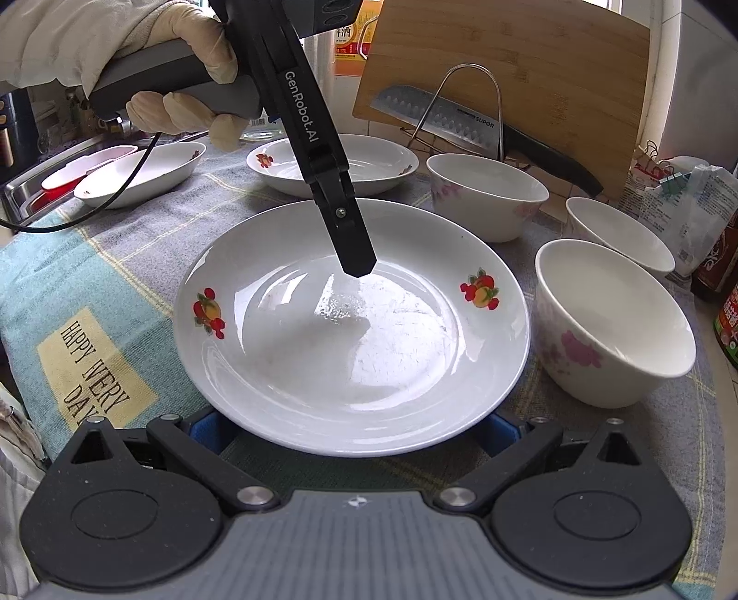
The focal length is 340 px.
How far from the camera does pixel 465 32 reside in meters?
0.296

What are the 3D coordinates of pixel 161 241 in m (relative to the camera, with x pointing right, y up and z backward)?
(-0.169, 0.065, -0.259)

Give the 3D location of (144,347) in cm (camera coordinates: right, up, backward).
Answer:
(-12.5, -1.8, -17.4)

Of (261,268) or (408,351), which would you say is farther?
(261,268)

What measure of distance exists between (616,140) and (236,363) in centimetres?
42.1

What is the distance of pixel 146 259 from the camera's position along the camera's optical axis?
0.787 feet

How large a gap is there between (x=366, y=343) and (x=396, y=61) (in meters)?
0.393

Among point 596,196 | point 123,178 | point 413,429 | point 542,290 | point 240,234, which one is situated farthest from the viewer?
point 123,178

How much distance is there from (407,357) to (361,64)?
0.509m

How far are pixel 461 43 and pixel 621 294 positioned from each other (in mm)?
345

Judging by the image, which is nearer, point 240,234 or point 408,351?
point 408,351

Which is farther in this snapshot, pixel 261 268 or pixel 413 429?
pixel 261 268

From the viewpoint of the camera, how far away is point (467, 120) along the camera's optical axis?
33.3 centimetres

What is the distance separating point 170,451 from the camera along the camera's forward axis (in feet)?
0.221

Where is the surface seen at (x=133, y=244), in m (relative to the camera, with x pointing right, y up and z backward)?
(-0.200, 0.064, -0.256)

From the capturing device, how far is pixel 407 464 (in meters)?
0.136

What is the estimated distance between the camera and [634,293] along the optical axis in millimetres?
169

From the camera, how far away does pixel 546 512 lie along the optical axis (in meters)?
0.046

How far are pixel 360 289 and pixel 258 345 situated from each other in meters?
0.064

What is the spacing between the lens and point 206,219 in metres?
0.286

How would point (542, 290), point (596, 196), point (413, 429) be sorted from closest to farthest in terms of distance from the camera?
1. point (413, 429)
2. point (542, 290)
3. point (596, 196)

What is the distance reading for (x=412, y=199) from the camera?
330mm

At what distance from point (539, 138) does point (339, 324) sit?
325 mm
